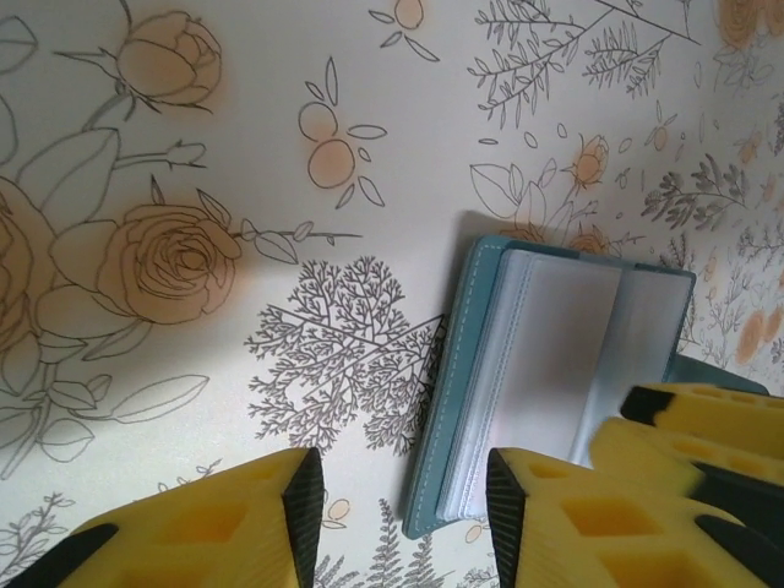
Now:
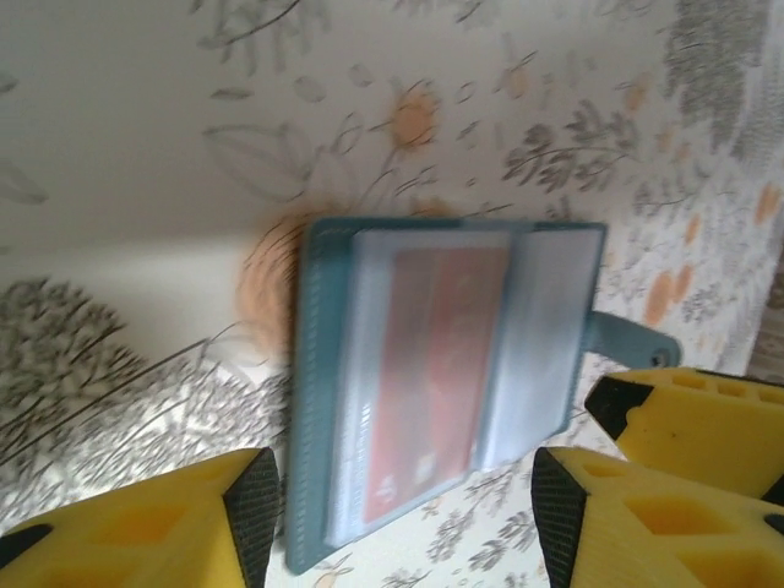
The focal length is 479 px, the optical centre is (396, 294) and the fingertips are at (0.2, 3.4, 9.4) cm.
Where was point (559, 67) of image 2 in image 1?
[692, 127]
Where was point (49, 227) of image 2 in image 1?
[381, 224]
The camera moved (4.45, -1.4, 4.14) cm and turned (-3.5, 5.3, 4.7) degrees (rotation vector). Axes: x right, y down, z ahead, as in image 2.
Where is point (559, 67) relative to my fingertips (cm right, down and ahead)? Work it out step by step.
Match in image 1: (692, 127)
Lens distortion: small
With the camera's turn undone = (692, 127) rotated by (3.5, -5.3, -4.7) degrees = (625, 81)
Parallax in x = 625 - 559 = 66 px
Pixels from centre = 625 - 396 = 229 px
Depth = (focal length * move right - pixels from centre * move ahead) / parallax = (479 * 4.45 - 229 * 4.14) / 66 = (2131.55 - 948.06) / 66 = 1183.49 / 66 = 17.9 cm
Right of the camera ~ 6.2 cm
Down from the camera ~ -8.6 cm
From the fingertips = (right, down, depth) - fingertips = (6.2, -8.6, 17.9) - (0.2, 3.4, 9.4) = (6.0, -12.0, 8.5) cm
Between the fingers? no
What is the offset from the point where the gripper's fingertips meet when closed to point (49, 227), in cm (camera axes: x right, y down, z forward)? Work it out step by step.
Match in image 1: (381, 224)
Lens distortion: small
With the camera's turn undone = (381, 224) rotated by (3.5, -5.3, -4.7) degrees = (329, 196)
Parallax in x = 329 - 49 = 280 px
Pixels from centre = 329 - 396 = -67 px
Depth = (focal length * move right - pixels from centre * move ahead) / parallax = (479 * 4.45 - (-67) * 4.14) / 280 = (2131.55 - (-277.38)) / 280 = 2408.93 / 280 = 8.6 cm
Right of the camera = (x - centre x) * depth / focal length = (49 - 396) * 8.6 / 479 = -6.2 cm
Down from the camera = (y - centre y) * depth / focal length = (227 - 294) * 8.6 / 479 = -1.2 cm
From the fingertips = (right, down, depth) - fingertips = (-6.2, -1.2, 8.6) - (0.2, 3.4, 9.4) = (-6.4, -4.6, -0.8) cm
Between the fingers? no
